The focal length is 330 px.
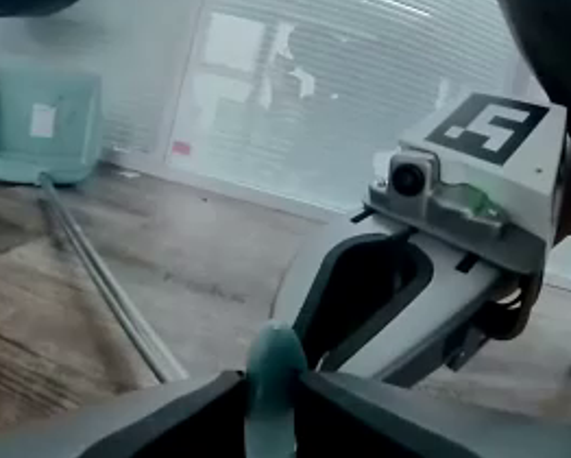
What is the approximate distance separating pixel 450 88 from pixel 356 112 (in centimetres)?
29.0

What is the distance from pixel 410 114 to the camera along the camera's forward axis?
868mm

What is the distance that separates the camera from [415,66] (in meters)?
0.83

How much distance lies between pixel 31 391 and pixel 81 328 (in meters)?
0.08

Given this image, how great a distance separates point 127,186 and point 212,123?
305 millimetres

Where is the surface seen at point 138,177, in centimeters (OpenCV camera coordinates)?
(-38.0, -13.1, 79.4)

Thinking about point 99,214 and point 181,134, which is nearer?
point 99,214

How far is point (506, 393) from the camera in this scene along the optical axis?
0.34 metres

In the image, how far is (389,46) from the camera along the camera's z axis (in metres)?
0.82

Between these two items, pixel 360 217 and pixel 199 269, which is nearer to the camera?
pixel 360 217

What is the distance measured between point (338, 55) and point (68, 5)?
69.5cm

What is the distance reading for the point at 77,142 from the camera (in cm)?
58.7

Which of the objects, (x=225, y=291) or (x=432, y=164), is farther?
(x=225, y=291)

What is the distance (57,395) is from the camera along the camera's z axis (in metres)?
0.17

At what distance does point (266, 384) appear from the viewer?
0.342ft

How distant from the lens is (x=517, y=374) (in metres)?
0.38

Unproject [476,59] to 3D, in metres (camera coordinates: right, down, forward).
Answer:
(0.565, -0.484, 0.830)

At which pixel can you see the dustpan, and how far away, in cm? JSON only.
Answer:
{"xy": [44, 127], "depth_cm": 53.7}
